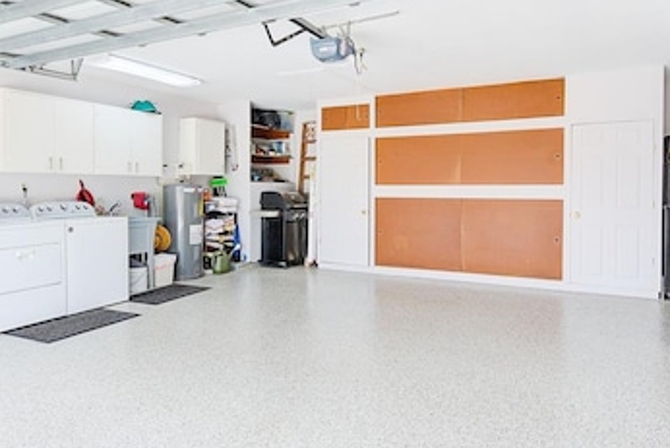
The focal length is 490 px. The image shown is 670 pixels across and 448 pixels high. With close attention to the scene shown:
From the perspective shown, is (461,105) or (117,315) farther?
(461,105)

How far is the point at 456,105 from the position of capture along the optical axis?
6.63m

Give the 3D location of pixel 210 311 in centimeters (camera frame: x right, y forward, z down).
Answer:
(-131, 523, 89)

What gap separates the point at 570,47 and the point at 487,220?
99.6 inches

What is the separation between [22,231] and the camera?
15.0ft

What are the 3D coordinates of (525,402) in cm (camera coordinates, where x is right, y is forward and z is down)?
(114, 301, 105)

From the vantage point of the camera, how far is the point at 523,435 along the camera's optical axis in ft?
8.56

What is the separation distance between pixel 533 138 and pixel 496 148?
468 mm

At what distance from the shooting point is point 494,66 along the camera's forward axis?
5.53 m

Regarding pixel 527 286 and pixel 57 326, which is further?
pixel 527 286

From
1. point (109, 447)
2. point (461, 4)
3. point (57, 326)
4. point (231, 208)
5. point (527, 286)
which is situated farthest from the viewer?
point (231, 208)

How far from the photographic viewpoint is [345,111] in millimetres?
7496

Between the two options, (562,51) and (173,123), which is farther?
(173,123)

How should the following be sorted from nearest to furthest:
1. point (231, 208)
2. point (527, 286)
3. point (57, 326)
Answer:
point (57, 326)
point (527, 286)
point (231, 208)

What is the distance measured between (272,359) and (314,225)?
438 centimetres

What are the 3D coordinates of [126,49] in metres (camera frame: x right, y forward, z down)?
(-1.93, 4.47, -1.62)

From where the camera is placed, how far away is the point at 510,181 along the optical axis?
6.38 meters

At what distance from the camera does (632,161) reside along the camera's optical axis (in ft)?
18.5

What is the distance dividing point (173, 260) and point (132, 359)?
2991 mm

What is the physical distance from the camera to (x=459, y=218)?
6.76 m

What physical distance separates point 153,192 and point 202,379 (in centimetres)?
426

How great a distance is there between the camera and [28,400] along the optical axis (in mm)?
3048

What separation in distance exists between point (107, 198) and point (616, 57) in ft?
20.3
